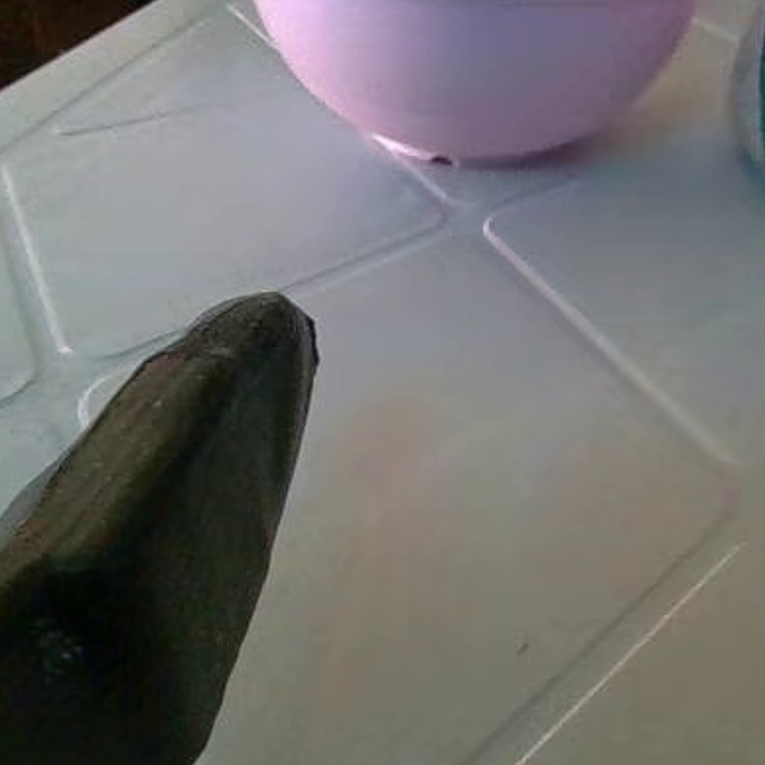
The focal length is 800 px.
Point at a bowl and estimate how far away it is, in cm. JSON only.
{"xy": [476, 24], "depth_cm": 19.4}
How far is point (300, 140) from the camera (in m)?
0.251
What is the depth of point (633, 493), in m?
0.142
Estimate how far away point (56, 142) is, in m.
0.238
